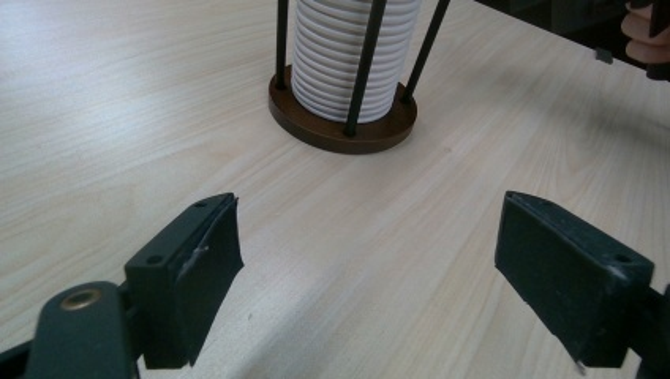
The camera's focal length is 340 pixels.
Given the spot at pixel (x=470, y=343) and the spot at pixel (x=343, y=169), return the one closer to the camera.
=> The spot at pixel (x=470, y=343)
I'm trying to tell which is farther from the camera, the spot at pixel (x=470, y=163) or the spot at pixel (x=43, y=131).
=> The spot at pixel (x=470, y=163)
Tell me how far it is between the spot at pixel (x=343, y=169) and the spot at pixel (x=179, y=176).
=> 9.3 cm
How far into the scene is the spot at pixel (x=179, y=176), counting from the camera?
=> 18.3 cm
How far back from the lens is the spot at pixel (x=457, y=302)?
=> 16.2 cm
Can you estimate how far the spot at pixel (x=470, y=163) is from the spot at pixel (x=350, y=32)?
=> 12.2 cm
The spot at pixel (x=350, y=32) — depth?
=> 18.1 cm
